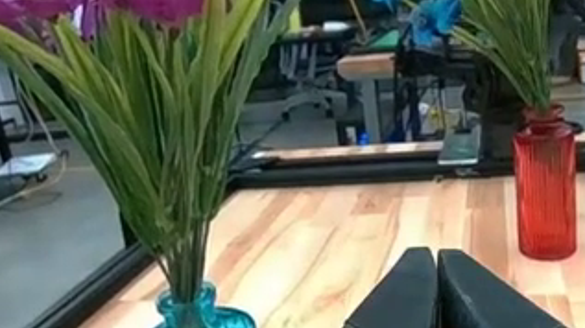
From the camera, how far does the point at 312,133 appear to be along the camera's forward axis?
4286 mm

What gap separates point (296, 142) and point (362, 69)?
6.907ft

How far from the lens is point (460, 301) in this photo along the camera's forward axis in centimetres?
8.1

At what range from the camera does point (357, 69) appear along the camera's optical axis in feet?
6.622

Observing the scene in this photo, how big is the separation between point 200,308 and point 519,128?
542 mm

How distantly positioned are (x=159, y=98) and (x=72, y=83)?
1.13 inches

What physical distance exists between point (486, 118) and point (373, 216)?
19.6 cm

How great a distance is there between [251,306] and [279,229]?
16.6 centimetres

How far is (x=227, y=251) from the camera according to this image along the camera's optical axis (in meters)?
0.639

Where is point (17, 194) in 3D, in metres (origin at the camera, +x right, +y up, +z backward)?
(-1.726, -0.197, -4.072)

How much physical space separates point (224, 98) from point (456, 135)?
2.089 feet

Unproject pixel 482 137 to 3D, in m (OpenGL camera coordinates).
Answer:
(0.242, 0.034, -0.737)

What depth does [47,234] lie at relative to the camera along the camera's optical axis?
3.298 metres

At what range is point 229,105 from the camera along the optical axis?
262 mm

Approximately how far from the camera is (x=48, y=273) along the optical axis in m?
2.790

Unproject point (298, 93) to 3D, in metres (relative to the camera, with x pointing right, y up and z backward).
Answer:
(0.063, 0.583, -4.990)

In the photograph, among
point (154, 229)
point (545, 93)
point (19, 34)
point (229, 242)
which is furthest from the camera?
point (229, 242)

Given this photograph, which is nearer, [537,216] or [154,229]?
[154,229]

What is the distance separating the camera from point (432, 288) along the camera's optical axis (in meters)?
0.085

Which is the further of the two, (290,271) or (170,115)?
(290,271)

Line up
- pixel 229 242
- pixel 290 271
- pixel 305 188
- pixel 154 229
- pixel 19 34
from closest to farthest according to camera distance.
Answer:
1. pixel 19 34
2. pixel 154 229
3. pixel 290 271
4. pixel 229 242
5. pixel 305 188

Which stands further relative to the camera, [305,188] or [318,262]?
[305,188]

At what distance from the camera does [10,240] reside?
129.72 inches
